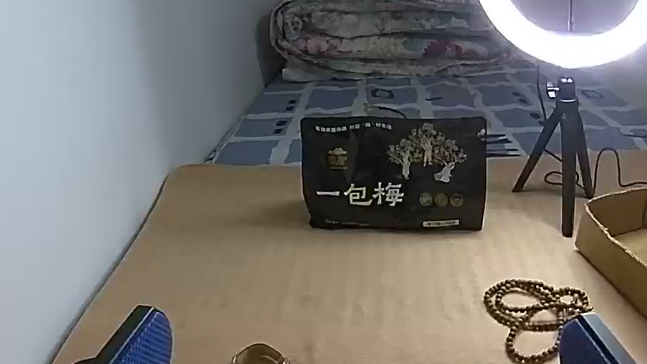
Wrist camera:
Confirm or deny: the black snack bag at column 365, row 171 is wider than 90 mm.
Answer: yes
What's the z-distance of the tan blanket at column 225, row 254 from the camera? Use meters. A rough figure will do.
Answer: 0.58 m
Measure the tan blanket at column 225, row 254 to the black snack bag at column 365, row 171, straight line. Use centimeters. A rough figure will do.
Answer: 21 cm
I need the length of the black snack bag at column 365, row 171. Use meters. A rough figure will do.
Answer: 0.24 m
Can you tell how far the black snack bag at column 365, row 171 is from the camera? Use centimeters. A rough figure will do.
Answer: 60 cm
